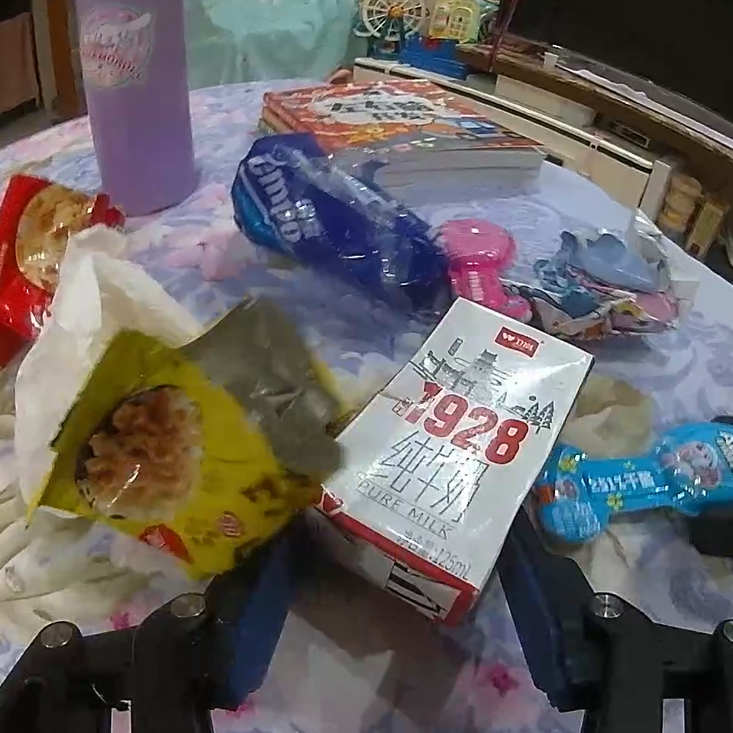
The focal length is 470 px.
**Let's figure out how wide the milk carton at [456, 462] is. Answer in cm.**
4.4 cm.

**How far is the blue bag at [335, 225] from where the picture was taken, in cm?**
17.2 cm.

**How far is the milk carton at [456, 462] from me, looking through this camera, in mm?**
106 mm.

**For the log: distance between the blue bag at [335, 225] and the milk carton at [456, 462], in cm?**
11.1 cm.

